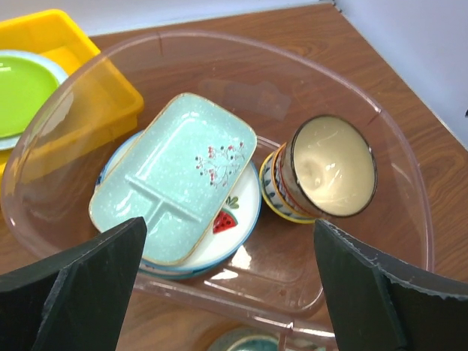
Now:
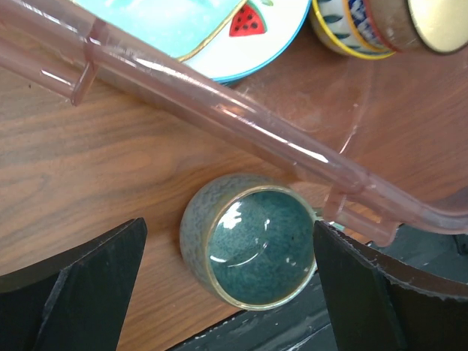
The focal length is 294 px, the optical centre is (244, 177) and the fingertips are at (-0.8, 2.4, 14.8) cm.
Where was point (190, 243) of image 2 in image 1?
out of view
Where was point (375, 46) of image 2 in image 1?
[310, 217]
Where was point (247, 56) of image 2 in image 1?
[228, 242]
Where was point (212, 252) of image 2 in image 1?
out of view
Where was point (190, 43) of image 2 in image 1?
[187, 248]
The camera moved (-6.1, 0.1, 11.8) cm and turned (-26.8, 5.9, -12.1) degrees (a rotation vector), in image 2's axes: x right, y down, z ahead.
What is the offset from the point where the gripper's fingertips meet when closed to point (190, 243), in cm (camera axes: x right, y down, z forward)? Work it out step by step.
Same point in image 1: out of view, so can't triangulate
Depth ≈ 21.4 cm
Right of the camera = (x - centre x) * depth / focal length = (190 - 244) * 21.4 / 294 = -3.9 cm
Down from the camera = (y - centre y) * depth / focal length = (243 - 177) * 21.4 / 294 = 4.8 cm
Offset = (right, down, depth) - fingertips = (-3.9, 4.8, 21.4) - (-0.8, 2.4, 14.8) = (-3.1, 2.4, 6.6) cm
Between the fingers? no
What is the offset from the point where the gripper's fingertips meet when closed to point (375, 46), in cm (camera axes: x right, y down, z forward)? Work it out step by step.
Same point in image 1: (310, 217)
Lens distortion: small
Without the rotation = (310, 217) rotated by (26.8, -5.9, 12.1) degrees = (285, 87)
Disparity in x = 285 - 375 = -90 px
Pixels from centre = 285 - 244 = 41 px
Depth = (focal length * move right - pixels from centre * move ahead) / disparity = (294 * (-6.1) - 41 * 11.8) / (-90) = (-1793.4 - 483.8) / (-90) = -2277.2 / (-90) = 25.3 cm
Right of the camera ≈ 11.4 cm
Down from the camera ≈ -11.3 cm
Offset = (right, down, depth) - fingertips = (11.4, -11.3, 25.3) - (-0.8, 2.4, 14.8) = (12.2, -13.7, 10.5) cm
Between the fingers? no
